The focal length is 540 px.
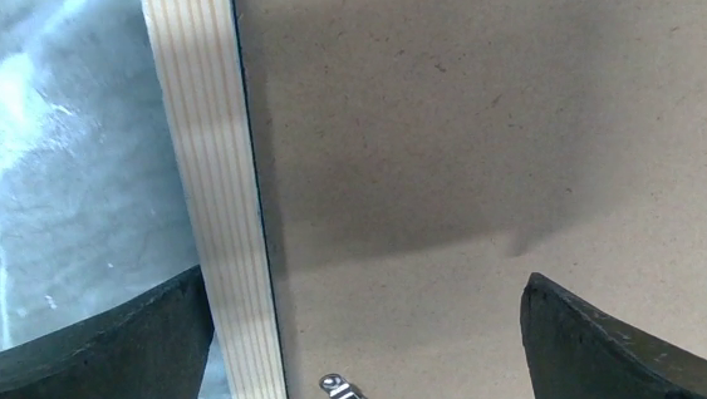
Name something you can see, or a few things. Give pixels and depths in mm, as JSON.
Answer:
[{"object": "clips", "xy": [343, 393], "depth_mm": 184}]

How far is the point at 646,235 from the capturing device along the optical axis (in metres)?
0.172

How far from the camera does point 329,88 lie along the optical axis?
0.414 ft

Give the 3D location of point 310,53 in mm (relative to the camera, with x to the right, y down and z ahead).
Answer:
(-9, -32, 121)

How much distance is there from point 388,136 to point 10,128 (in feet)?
0.278

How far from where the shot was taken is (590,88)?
5.47 inches

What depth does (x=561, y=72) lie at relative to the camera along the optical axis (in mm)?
135

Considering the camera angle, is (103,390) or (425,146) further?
(425,146)

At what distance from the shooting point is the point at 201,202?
0.127 m

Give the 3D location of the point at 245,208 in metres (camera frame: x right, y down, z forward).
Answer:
(-0.025, 0.002, 0.130)

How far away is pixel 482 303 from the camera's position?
0.174 meters

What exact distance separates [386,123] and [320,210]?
0.029 metres

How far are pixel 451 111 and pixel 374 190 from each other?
0.093 feet

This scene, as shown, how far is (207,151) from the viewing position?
0.121 metres

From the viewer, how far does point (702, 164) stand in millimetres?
160

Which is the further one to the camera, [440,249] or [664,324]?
[664,324]

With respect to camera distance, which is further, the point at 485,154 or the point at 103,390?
the point at 485,154

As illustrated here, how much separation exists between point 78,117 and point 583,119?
12.5 cm
